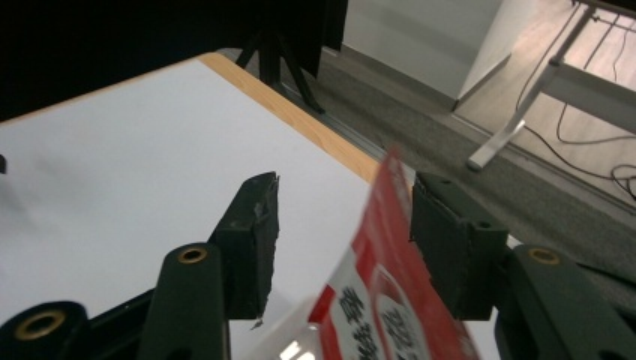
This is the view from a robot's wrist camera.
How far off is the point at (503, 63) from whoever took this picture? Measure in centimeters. 198.0 centimeters
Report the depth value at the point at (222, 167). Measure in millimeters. 451 millimeters
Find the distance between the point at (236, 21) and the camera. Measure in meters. 1.282 meters
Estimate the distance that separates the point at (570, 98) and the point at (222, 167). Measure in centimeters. 151.1 centimeters
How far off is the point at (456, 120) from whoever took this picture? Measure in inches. 63.7 inches
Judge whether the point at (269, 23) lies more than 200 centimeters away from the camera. No
